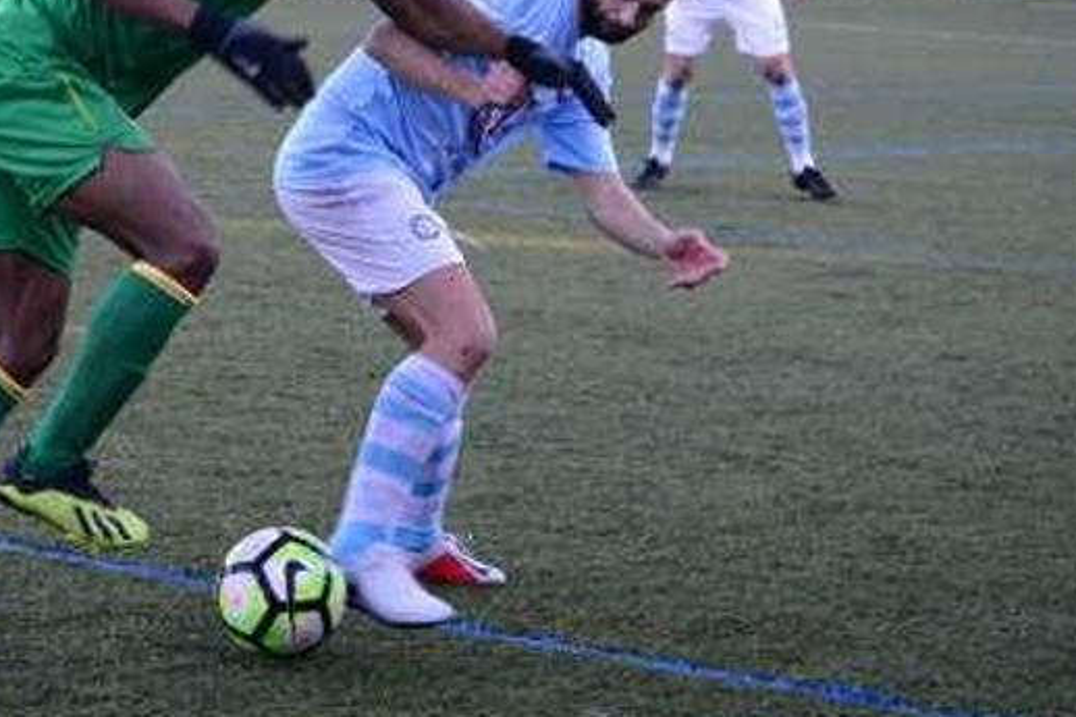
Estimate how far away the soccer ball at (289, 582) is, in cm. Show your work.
Endpoints: (214, 590), (349, 590)
Actual span ≈ 26.8 cm
Apparent span = 349 − 214 = 135 px
Focal length ≈ 2880 px
Depth = focal length × actual span ÷ apparent span = 2880 × 26.8 ÷ 135 = 571.7 cm
